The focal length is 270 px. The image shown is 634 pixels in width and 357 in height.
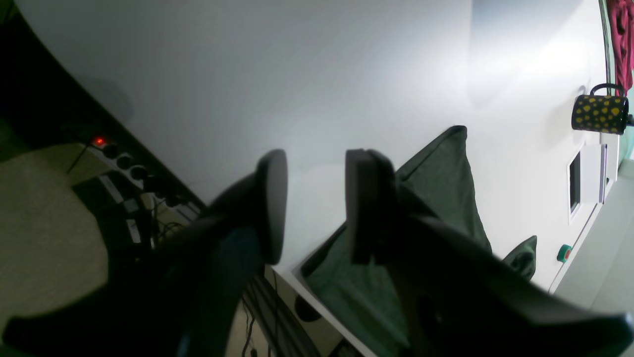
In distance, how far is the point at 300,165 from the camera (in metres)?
0.27

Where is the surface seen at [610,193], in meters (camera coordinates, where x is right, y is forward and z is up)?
(0.939, 0.860, -0.038)

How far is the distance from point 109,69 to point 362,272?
31.6 centimetres

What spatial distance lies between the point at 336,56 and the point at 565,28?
20.32 inches

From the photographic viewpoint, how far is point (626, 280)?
733mm

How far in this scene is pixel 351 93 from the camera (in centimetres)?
28.8

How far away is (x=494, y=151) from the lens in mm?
449

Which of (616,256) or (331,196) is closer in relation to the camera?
(331,196)

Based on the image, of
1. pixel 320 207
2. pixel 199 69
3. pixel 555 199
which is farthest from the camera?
pixel 555 199

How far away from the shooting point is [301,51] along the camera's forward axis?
254mm

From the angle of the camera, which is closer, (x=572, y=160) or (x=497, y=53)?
(x=497, y=53)

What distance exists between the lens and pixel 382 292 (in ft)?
1.19

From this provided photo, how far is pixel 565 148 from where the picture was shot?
597mm

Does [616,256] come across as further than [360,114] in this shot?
Yes

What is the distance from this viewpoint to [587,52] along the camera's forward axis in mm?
557

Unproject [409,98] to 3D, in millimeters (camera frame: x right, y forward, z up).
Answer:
(108, 330, 102)

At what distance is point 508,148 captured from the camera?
469 mm

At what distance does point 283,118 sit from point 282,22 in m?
0.08

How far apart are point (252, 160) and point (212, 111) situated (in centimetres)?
5.3

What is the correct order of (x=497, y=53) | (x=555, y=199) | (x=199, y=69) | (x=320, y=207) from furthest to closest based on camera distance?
(x=555, y=199) → (x=497, y=53) → (x=320, y=207) → (x=199, y=69)

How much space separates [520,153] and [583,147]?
32.3cm

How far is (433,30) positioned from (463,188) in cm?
22.6

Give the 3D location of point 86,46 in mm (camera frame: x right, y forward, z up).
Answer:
(-153, 172, 87)
